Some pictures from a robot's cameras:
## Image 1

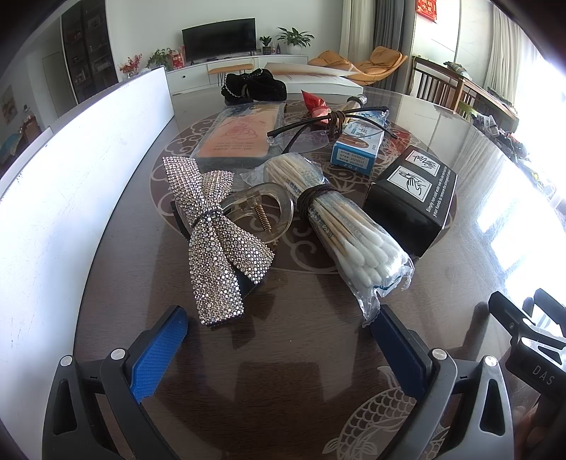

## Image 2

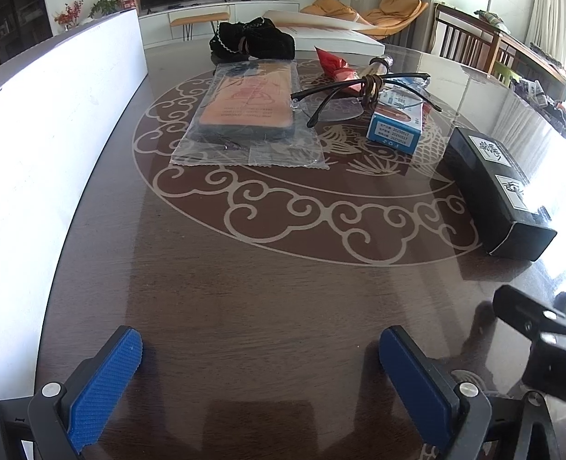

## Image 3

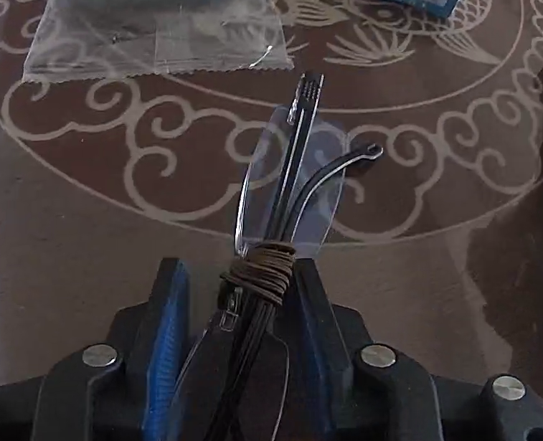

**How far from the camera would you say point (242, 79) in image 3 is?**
roughly 6.1 inches

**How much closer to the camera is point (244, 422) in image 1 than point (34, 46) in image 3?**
2.8 inches

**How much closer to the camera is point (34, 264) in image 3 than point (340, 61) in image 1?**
48.0 inches

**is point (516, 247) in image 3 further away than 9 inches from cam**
nope

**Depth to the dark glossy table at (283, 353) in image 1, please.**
roughly 4.0 inches

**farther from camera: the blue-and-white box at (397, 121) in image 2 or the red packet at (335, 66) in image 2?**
the red packet

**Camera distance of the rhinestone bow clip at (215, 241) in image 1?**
roughly 3.4 inches

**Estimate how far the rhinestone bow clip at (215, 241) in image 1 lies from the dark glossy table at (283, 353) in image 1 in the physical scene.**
roughly 2.6 inches

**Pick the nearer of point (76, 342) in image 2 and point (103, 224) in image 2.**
point (76, 342) in image 2

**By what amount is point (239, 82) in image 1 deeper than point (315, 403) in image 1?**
roughly 7.5 inches

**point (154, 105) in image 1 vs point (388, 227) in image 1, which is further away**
point (154, 105) in image 1

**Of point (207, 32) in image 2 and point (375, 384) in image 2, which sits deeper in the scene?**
point (207, 32) in image 2

